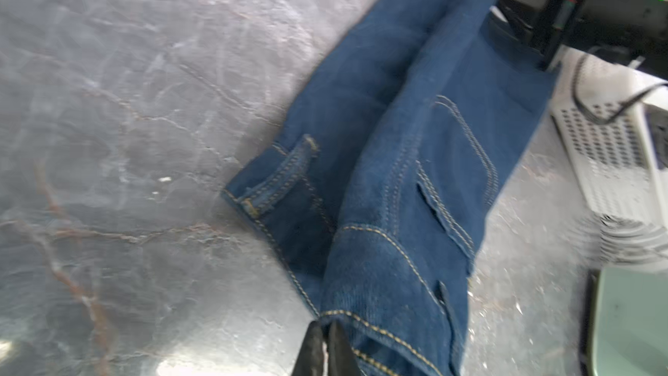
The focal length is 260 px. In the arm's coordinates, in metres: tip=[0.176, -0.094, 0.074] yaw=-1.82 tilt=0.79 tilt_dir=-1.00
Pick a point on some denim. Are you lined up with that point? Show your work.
Denim: at (459, 122)
Where the gripper would land if it went straight down: (258, 280)
Gap right in the picture ≈ 0.198 m
Gap up in the picture ≈ 0.115 m
Picture right, in the arm's axes = (cos(yaw), sin(yaw)) = (cos(-1.82), sin(-1.82)) = (-0.247, -0.969)
Picture up, in the arm's axes = (-sin(yaw), cos(yaw)) = (0.969, -0.247)
Move = gap right * picture right + gap up * picture up = 0.198 * (-0.247, -0.969) + 0.115 * (0.969, -0.247) = (0.063, -0.220) m
Target = tip + move = (0.176, -0.094) + (0.063, -0.220) = (0.239, -0.314) m
Distance to move = sqrt(0.063^2 + (-0.220)^2) = 0.229 m
Lined up (within 0.02 m)? 0.229 >= 0.02, so no
